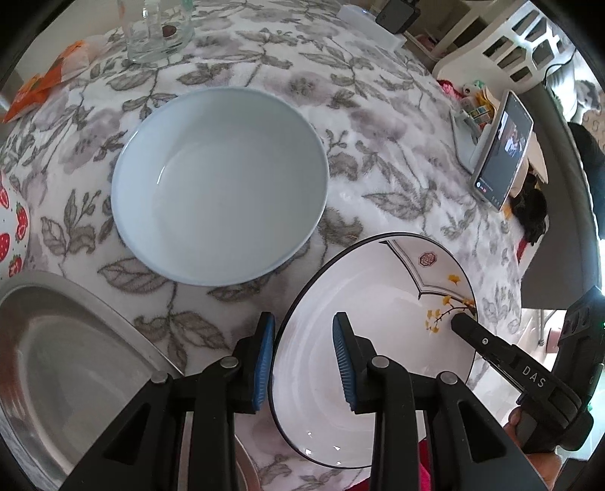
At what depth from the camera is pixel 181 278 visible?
9.1cm

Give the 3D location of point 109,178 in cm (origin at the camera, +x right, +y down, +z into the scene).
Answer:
(-14.9, -6.3, 12.6)

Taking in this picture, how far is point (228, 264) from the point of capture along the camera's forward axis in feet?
0.37

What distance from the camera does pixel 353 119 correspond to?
18.4cm

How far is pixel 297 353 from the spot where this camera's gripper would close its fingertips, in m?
0.02

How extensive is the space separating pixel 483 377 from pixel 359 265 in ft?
0.87

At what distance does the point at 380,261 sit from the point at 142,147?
0.523ft

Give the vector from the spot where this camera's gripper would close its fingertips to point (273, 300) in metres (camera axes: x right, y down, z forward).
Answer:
(-0.018, -0.008, 0.021)

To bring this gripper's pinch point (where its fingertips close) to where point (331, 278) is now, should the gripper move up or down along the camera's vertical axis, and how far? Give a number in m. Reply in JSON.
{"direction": "up", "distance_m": 0.024}

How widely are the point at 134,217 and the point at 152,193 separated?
0.02 metres

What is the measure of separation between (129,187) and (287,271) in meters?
0.11

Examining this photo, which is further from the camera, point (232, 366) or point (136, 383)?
point (136, 383)

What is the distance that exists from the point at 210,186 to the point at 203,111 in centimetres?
4.8

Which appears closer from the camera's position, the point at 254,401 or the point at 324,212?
the point at 254,401

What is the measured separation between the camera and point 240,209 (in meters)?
0.13

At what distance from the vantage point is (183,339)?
0.435 feet

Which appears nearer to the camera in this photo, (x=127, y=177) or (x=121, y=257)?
(x=127, y=177)

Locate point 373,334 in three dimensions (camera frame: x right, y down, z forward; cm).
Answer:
(5.2, 5.4, 15.8)

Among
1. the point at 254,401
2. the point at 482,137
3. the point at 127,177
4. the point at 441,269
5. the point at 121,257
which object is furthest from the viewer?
the point at 482,137

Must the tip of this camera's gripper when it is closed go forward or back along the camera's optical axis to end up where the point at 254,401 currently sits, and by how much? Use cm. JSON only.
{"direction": "back", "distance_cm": 6.5}

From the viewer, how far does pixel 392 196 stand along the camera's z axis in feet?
0.60

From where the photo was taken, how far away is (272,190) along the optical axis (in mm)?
134

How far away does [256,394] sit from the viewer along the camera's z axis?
6.8cm

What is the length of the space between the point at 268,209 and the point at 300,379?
107mm

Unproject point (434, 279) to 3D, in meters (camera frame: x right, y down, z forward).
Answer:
(0.101, 0.015, 0.156)

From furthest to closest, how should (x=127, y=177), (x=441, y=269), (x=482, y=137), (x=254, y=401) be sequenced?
(x=482, y=137) → (x=441, y=269) → (x=127, y=177) → (x=254, y=401)

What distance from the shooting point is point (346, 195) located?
171 millimetres
